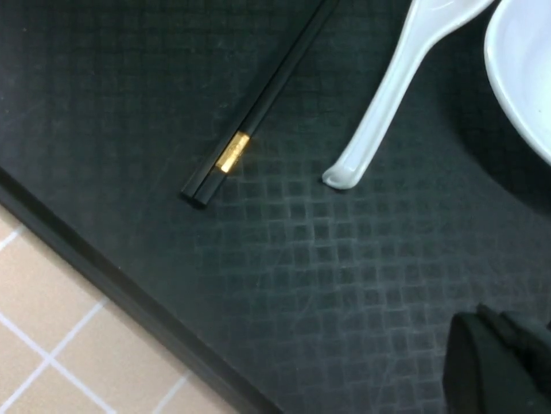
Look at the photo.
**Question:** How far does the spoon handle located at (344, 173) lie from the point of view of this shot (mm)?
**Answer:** about 249 mm

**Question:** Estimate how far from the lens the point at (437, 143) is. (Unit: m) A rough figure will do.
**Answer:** about 0.26 m

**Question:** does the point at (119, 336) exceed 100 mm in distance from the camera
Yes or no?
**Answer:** yes

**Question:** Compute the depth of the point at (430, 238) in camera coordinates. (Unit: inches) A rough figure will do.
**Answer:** about 10 in

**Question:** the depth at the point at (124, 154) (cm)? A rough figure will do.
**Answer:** about 24 cm

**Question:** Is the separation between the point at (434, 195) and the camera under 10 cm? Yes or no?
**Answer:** no

